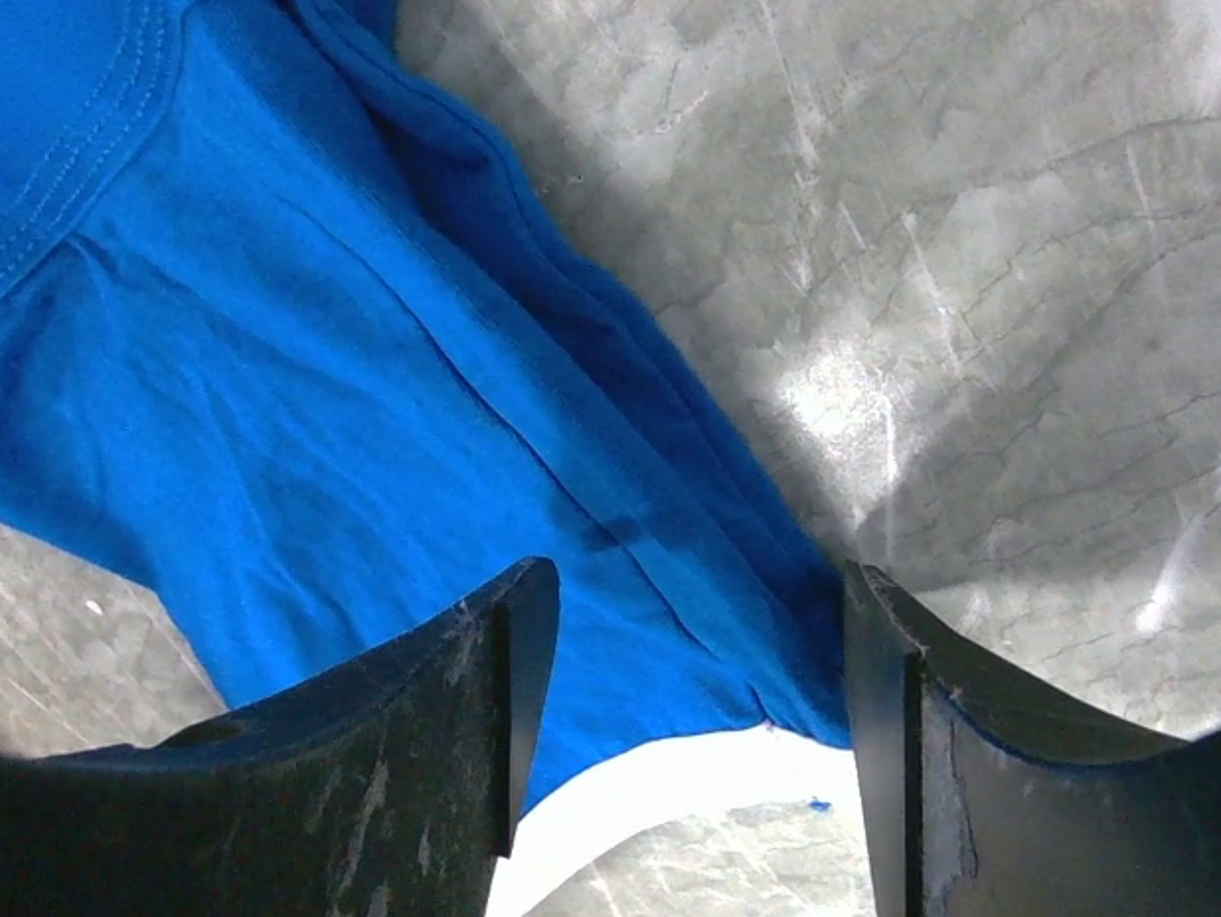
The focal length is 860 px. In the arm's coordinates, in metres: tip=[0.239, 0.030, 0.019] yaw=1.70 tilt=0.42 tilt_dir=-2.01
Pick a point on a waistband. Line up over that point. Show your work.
Waistband: pixel (22, 80)
Going straight down, the gripper lands at: (699, 577)
Offset right in the picture ≈ -0.102 m
Offset up in the picture ≈ 0.076 m
Picture right, in the arm's axes = (cos(yaw), sin(yaw)) = (cos(1.70), sin(1.70)) = (-0.129, 0.992)
Picture up, in the arm's axes = (-sin(yaw), cos(yaw)) = (-0.992, -0.129)
Move = offset right · picture right + offset up · picture up = -0.102 · (-0.129, 0.992) + 0.076 · (-0.992, -0.129) = (-0.062, -0.111) m
New position = tip + move = (0.239, 0.030) + (-0.062, -0.111) = (0.177, -0.081) m
Distance to move = √((-0.062)² + (-0.111)²) = 0.127 m
Lined up before the move (within 0.02 m)? 0.127 ≥ 0.02, so no
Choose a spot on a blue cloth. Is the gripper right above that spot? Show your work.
Blue cloth: pixel (271, 360)
Going straight down, the gripper lands at: (699, 577)
Offset right in the picture ≈ -0.078 m
Offset up in the picture ≈ 0.030 m
Picture right, in the arm's axes = (cos(yaw), sin(yaw)) = (cos(1.70), sin(1.70)) = (-0.129, 0.992)
Picture up, in the arm's axes = (-sin(yaw), cos(yaw)) = (-0.992, -0.129)
Move = offset right · picture right + offset up · picture up = -0.078 · (-0.129, 0.992) + 0.030 · (-0.992, -0.129) = (-0.020, -0.081) m
New position = tip + move = (0.239, 0.030) + (-0.020, -0.081) = (0.219, -0.051) m
Distance to move = √((-0.020)² + (-0.081)²) = 0.083 m
Lined up (within 0.02 m)? 0.083 ≥ 0.02, so no
